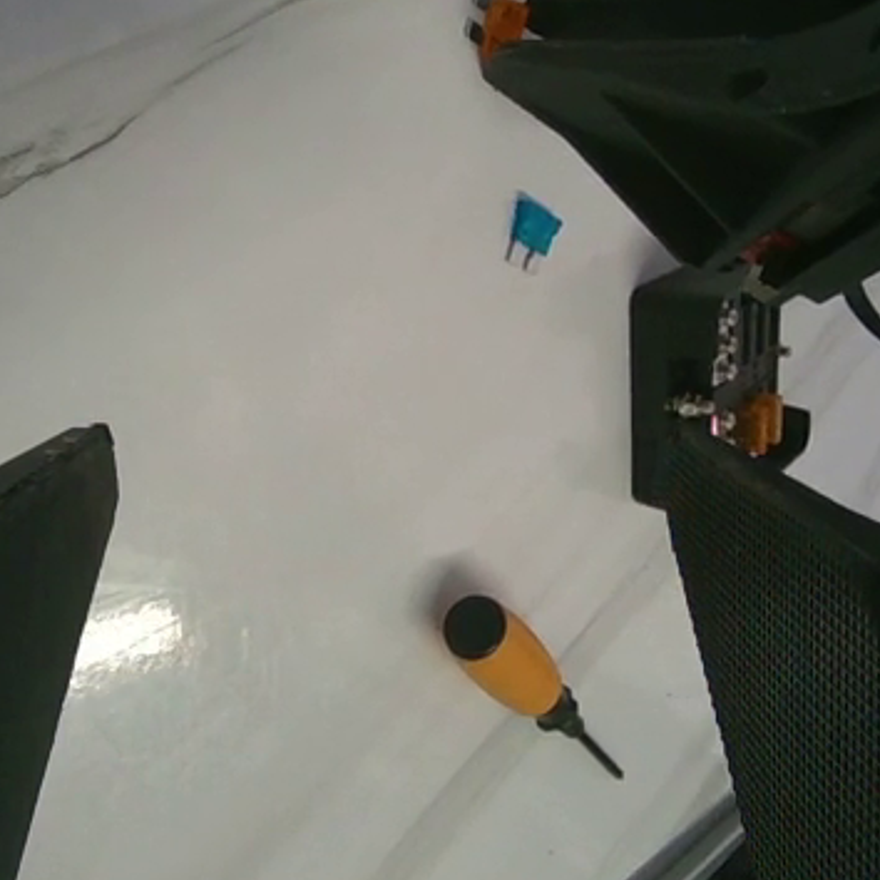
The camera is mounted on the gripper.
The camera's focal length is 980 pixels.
Along the tool axis, the screwdriver at (490, 640) sits beyond the tool tip by 0.022 metres.
Looking down the gripper's axis, the fingertips are behind the blue fuse at (533, 227) by 0.124 metres.
The lateral correction needed for the blue fuse at (533, 227) is to the right.
In the photo, the screwdriver at (490, 640) is found to the right of the gripper.
